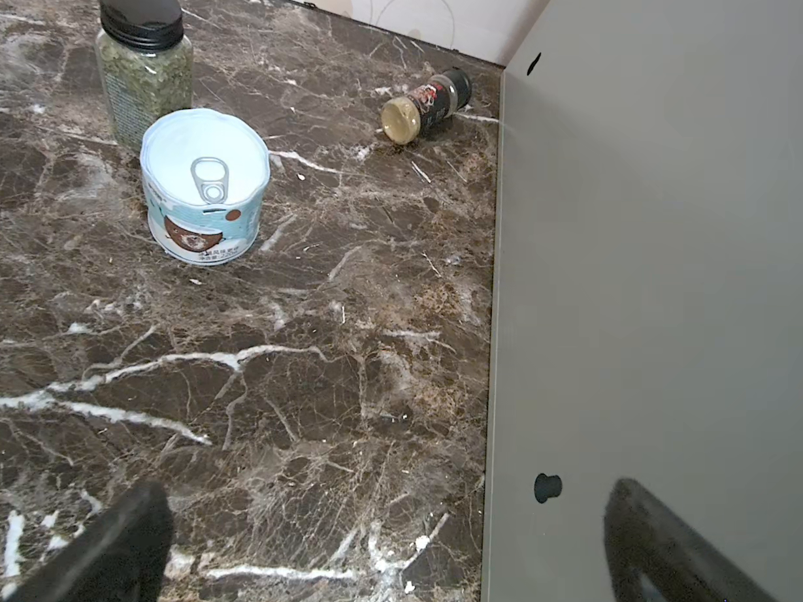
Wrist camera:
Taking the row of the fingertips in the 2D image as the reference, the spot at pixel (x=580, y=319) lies above it.
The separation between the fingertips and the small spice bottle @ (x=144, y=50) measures 10.5 inches.
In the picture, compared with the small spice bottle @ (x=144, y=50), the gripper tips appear lower.
